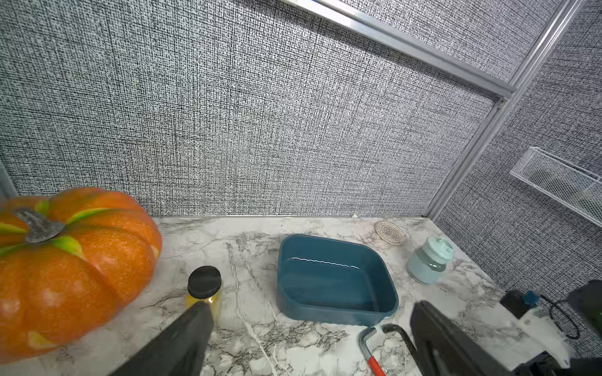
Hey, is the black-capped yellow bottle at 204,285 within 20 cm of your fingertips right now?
no

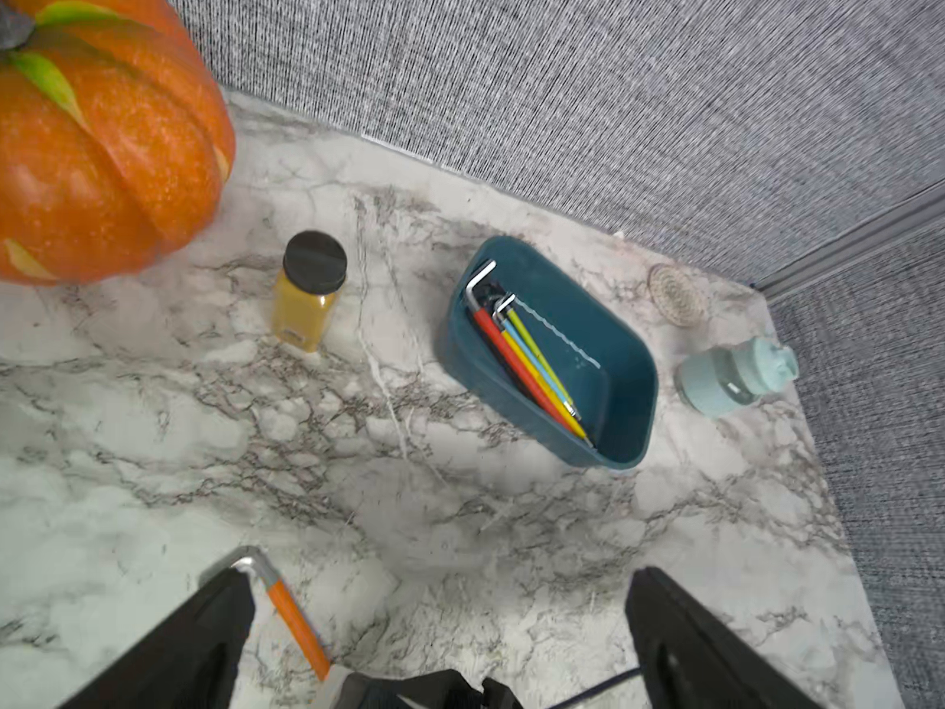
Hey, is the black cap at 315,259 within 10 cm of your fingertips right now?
no

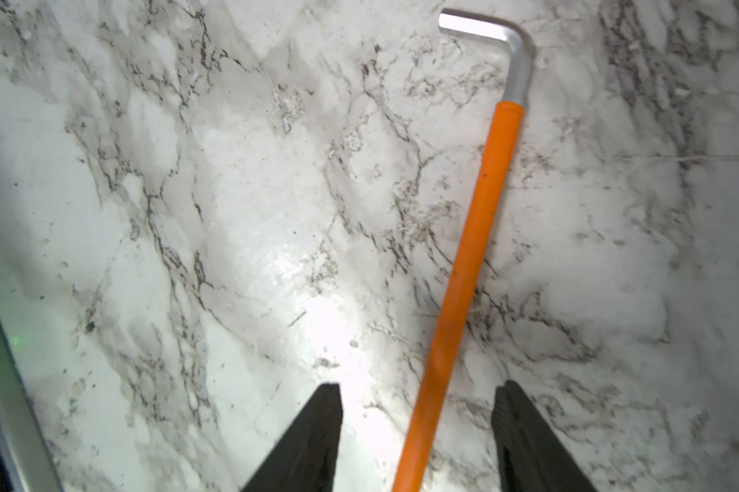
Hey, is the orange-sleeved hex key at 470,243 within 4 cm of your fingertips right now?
no

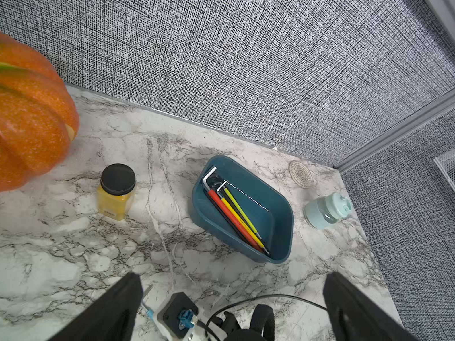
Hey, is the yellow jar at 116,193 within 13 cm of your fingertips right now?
no

